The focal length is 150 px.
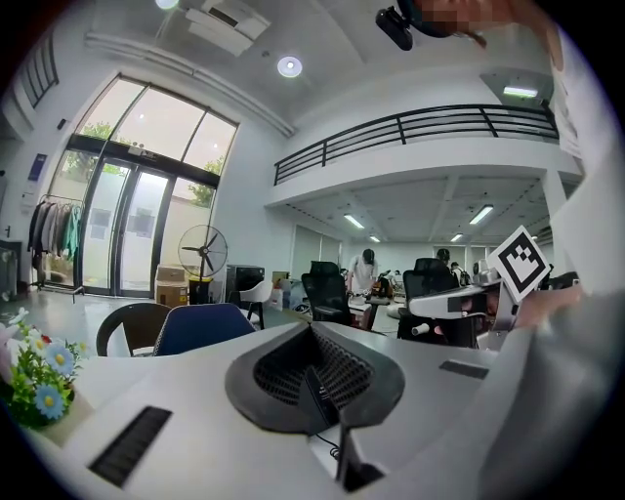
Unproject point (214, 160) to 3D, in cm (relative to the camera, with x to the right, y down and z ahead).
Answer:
(-218.7, -208.7, 277.2)

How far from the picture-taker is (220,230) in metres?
2.823

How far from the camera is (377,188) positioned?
2.646 m

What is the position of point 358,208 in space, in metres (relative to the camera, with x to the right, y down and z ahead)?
(1.281, -1.070, 3.580)

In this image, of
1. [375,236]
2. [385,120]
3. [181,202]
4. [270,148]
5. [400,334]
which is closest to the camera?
[400,334]

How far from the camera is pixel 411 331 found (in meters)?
1.053

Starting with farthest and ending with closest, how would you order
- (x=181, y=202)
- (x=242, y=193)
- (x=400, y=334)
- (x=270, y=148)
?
1. (x=270, y=148)
2. (x=242, y=193)
3. (x=181, y=202)
4. (x=400, y=334)

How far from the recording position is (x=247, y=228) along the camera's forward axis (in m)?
3.297

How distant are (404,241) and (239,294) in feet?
19.327

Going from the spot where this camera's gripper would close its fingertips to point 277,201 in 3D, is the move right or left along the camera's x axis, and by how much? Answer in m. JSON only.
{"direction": "left", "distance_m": 0.721}

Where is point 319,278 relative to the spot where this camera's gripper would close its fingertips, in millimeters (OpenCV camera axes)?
(103, 231, 1335)

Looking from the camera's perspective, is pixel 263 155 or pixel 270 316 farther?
pixel 263 155

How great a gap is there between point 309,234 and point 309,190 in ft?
8.074

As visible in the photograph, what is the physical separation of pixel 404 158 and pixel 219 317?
2598mm

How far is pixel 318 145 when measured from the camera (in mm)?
2887

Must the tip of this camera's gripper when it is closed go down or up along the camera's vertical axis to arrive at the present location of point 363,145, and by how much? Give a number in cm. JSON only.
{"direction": "up", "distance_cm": 201.5}

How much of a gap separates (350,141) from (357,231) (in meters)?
3.853

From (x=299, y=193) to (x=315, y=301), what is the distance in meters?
2.244

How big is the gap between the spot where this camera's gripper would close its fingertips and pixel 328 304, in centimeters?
134.6

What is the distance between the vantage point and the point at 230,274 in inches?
93.78

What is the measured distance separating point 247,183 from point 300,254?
102.53 inches

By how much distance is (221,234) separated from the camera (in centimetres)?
216.8

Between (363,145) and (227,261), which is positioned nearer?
(363,145)

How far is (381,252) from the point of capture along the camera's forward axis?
18.454 ft

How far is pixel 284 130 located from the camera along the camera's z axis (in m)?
3.610

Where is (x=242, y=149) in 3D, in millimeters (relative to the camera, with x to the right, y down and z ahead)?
(-1641, -2506, 3079)

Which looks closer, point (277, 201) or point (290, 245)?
point (277, 201)
